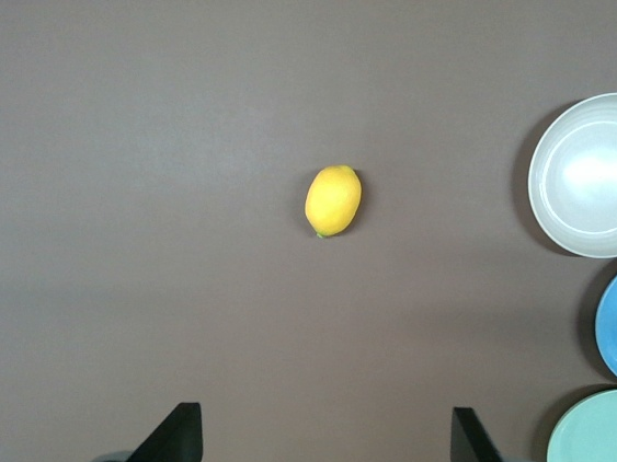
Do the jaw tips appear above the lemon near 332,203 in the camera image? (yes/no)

no

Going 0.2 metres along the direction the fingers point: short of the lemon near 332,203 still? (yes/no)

yes

